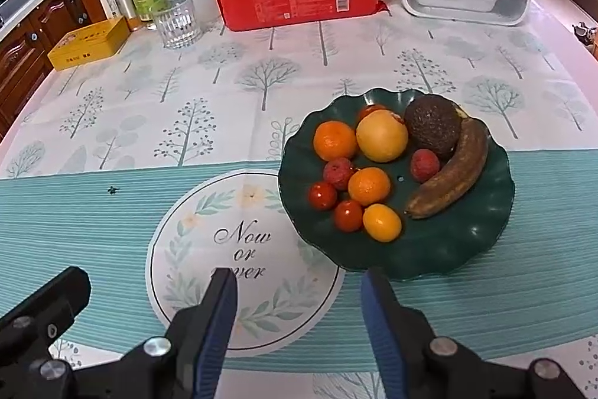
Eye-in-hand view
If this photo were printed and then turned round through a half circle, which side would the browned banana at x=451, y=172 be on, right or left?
left
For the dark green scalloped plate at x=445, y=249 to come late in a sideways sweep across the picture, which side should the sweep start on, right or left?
left
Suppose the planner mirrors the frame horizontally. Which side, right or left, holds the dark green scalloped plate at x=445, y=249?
left
